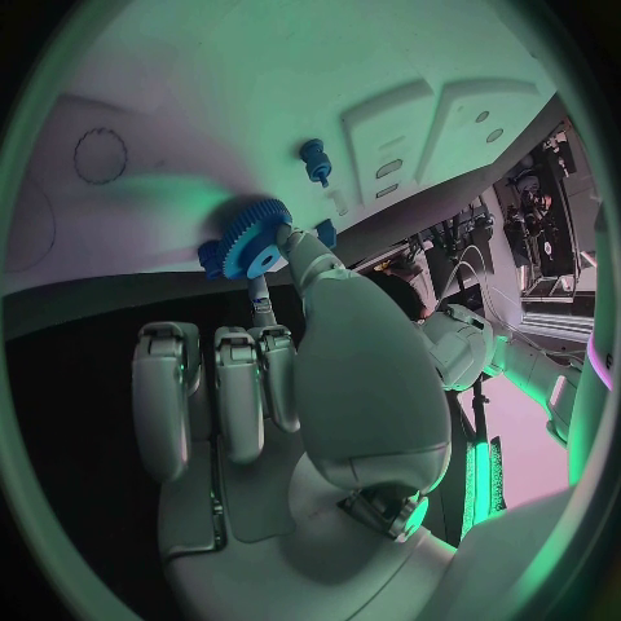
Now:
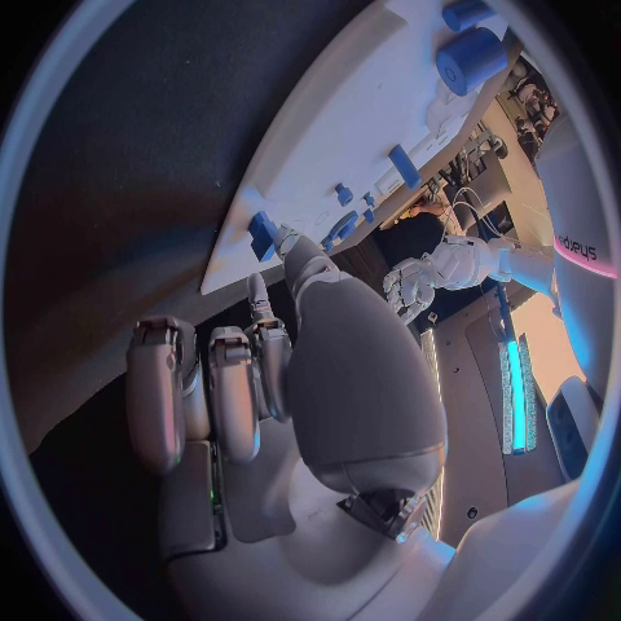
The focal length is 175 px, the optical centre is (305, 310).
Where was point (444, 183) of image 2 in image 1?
[429, 245]
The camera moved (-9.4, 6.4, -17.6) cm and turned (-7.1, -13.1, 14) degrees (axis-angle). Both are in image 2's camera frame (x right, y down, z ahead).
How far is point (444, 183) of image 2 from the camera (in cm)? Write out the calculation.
In image 1: (429, 245)
Lens distortion: too large to triangulate
Depth by eye ≈ 98.7 cm
